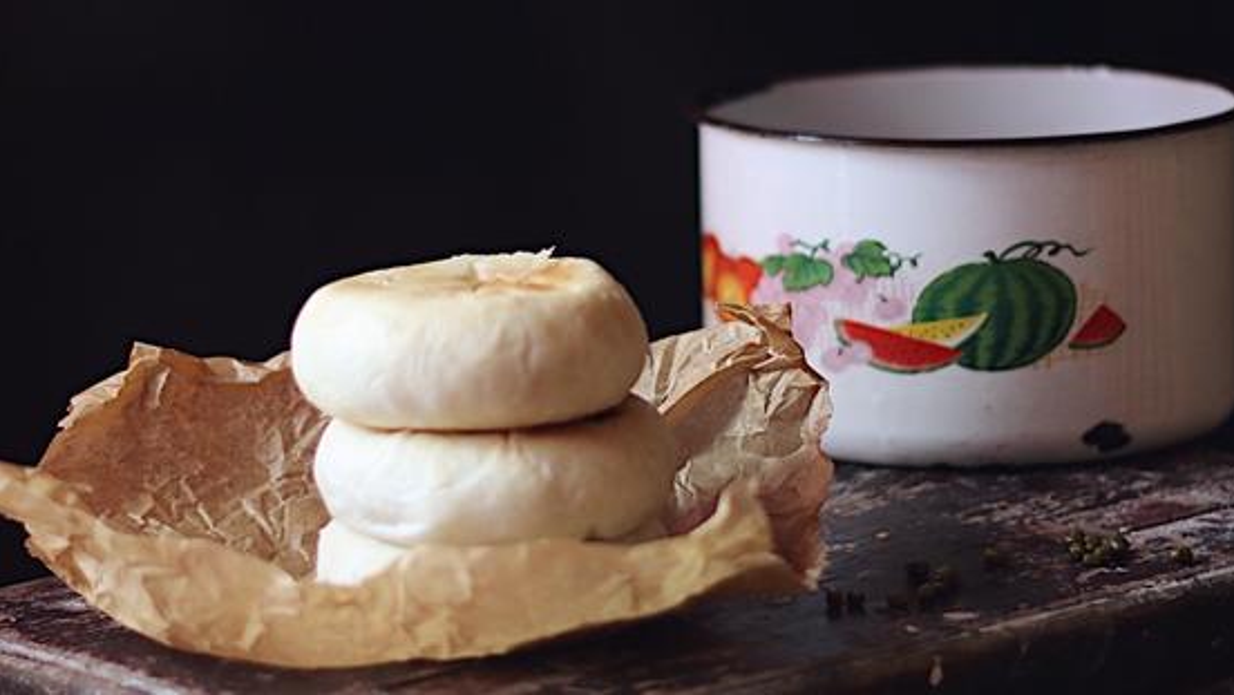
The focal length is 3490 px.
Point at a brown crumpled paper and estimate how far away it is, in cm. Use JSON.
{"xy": [251, 510], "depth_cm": 79.5}
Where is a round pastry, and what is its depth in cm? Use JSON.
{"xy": [499, 481], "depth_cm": 71.4}
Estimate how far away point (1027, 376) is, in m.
0.856
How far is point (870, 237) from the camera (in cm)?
86.2
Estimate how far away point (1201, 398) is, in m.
0.875
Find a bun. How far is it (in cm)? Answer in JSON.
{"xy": [470, 343], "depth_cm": 71.3}
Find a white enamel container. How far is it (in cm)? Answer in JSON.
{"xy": [991, 255], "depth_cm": 85.5}
